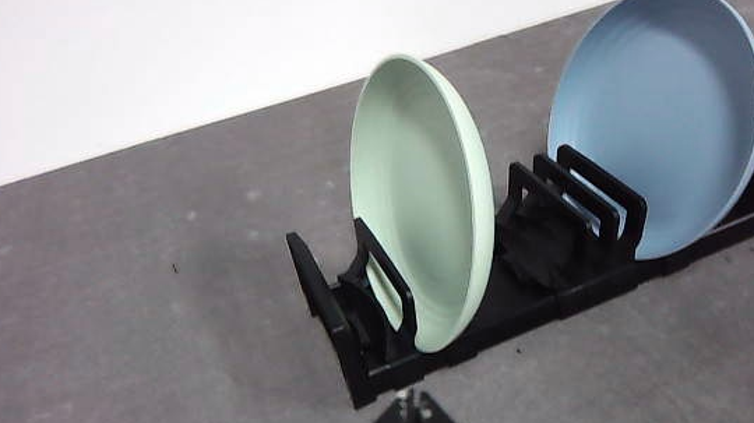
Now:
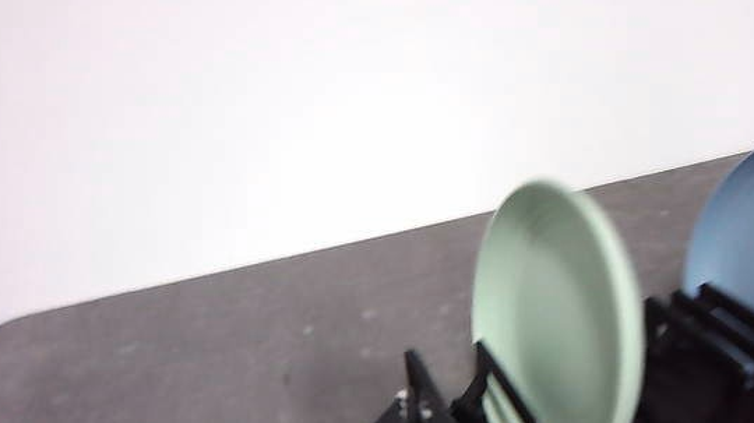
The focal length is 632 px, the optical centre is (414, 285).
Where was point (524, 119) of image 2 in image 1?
out of view
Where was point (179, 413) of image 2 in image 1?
[69, 312]
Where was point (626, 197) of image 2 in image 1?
[505, 53]
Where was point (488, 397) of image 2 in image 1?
[370, 268]
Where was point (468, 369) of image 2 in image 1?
[354, 242]
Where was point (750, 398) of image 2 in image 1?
[595, 250]
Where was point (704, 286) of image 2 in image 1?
[560, 150]
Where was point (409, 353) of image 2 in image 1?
[292, 235]
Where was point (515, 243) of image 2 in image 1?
[384, 120]
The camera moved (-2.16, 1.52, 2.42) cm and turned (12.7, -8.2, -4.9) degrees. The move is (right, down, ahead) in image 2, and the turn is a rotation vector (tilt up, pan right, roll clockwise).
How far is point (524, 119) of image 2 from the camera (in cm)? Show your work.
In image 1: out of view, so can't triangulate
Depth by eye ≈ 82.2 cm
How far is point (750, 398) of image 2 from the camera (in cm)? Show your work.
In image 1: (595, 250)
Lens distortion: small
Corrected for the turn = (595, 250) rotated by (-12.7, 8.2, 4.9) degrees = (698, 414)
Shift in x = 698 − 750 = -52 px
Pixels from centre = 698 − 414 = 284 px
Depth = (focal length × move right − pixels from centre × move ahead) / shift = (632 × (-2.16) − 284 × 2.42) / (-52) = (-1365.12 − 687.28) / (-52) = -2052.4 / (-52) = 39.5 cm
